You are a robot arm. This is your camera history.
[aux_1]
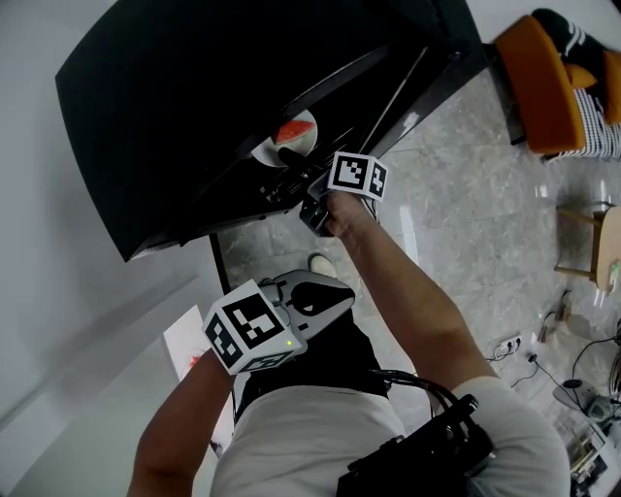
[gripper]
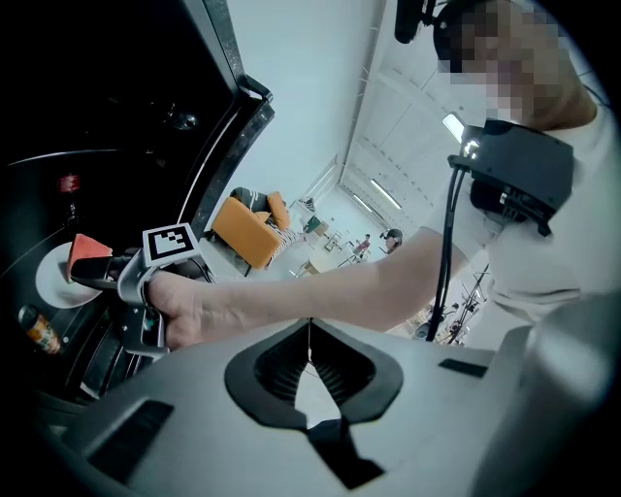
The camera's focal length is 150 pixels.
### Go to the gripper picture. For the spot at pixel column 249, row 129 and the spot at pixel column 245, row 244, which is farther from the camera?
the spot at pixel column 245, row 244

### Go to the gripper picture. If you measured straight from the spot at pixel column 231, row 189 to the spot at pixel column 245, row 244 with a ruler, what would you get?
about 1.7 ft

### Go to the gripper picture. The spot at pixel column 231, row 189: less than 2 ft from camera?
no

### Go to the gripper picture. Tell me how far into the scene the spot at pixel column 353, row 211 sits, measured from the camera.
about 12.0 ft

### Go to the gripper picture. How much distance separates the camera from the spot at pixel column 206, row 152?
about 0.6 ft

